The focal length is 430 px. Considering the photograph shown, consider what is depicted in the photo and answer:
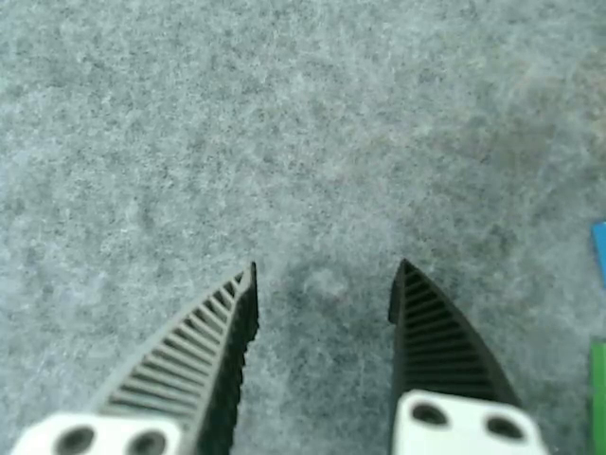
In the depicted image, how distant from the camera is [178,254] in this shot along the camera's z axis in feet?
0.425

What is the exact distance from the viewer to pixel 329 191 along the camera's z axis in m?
0.132

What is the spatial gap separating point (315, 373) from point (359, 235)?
0.139 feet

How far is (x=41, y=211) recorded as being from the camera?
5.20 inches

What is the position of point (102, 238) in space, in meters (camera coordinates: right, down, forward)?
(-0.058, 0.005, 0.131)

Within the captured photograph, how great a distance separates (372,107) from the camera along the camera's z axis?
136 mm

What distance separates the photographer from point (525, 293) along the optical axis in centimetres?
12.7

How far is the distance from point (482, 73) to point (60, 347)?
15.3cm

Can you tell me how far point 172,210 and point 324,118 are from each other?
5.5 cm

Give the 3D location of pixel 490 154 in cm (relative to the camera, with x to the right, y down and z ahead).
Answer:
(6.1, -2.1, 13.3)

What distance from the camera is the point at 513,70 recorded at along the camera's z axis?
13.7 centimetres

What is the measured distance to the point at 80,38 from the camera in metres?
0.141

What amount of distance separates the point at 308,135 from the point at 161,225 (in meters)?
0.053

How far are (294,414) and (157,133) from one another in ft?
0.308

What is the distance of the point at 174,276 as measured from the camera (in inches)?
5.06

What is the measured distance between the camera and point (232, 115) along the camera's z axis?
5.35 inches

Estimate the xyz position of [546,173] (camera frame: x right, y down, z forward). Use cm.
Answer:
(7.7, -1.5, 13.2)
